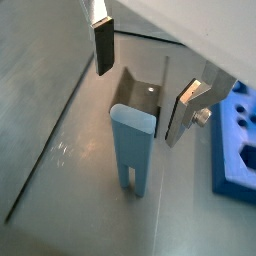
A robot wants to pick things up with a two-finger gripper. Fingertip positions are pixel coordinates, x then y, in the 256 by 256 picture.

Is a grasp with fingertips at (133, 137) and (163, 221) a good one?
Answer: No

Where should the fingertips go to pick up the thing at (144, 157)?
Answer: [[107, 125], [159, 152]]

